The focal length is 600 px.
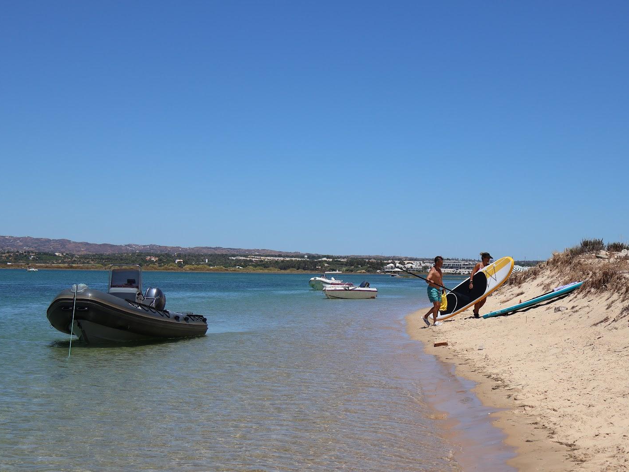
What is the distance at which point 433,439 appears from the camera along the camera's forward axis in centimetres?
691

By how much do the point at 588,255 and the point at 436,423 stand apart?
1562 cm

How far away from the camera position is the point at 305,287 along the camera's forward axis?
7396 centimetres

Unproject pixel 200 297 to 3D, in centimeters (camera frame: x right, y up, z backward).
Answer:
(-887, -477, -4697)

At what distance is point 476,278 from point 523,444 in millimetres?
12875

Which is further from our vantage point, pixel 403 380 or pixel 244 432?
pixel 403 380

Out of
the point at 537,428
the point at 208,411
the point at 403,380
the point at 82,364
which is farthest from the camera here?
the point at 82,364

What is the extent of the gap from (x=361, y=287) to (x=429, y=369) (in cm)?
3147

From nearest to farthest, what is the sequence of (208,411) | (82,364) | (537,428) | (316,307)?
(537,428)
(208,411)
(82,364)
(316,307)

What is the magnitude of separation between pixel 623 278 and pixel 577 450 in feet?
25.8

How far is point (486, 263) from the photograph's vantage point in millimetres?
18974

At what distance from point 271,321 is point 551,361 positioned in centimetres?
1539

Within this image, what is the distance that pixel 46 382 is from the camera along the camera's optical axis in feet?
35.6

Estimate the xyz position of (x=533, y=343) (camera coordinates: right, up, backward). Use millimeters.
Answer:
(4238, -2069, -11537)

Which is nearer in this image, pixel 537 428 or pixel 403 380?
pixel 537 428

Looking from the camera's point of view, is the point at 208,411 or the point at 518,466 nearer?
the point at 518,466

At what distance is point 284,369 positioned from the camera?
12.1 m

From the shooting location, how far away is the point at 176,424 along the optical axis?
7810 millimetres

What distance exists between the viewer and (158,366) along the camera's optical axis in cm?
1268

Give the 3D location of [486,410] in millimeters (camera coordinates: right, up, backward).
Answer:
(2264, -2300, -7868)

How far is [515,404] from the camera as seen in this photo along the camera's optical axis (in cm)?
789

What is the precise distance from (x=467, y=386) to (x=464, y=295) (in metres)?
9.89

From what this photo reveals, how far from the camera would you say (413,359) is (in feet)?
43.4
